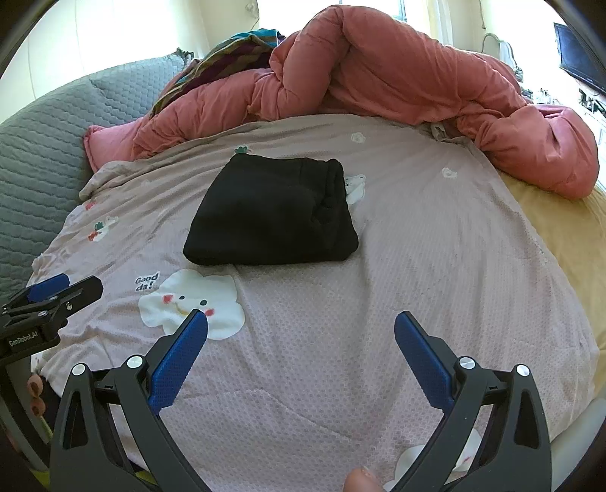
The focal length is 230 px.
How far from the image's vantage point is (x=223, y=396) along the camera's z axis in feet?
0.526

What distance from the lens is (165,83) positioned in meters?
1.063

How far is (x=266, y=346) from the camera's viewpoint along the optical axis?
0.192m

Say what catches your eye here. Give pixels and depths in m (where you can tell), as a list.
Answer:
- yellow mattress (561,235)
- bunched pink comforter (379,76): 0.431 m

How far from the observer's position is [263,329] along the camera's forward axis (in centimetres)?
20.6

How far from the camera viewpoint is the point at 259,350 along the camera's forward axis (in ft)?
0.625

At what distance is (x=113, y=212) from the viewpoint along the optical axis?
1.487 feet

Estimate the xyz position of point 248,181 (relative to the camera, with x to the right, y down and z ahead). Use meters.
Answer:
(-0.075, -0.096, 0.315)

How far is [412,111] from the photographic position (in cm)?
46.6

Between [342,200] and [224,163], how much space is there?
0.322 m

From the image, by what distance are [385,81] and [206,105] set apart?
502 millimetres

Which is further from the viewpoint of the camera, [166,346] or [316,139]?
[316,139]

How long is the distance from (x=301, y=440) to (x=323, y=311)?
12.1 centimetres

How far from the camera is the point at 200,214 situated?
0.279 metres

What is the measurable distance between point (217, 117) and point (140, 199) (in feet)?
1.047

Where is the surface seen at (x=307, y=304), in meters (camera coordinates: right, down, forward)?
(0.007, 0.054, 0.223)

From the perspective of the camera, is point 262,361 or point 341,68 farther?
point 341,68
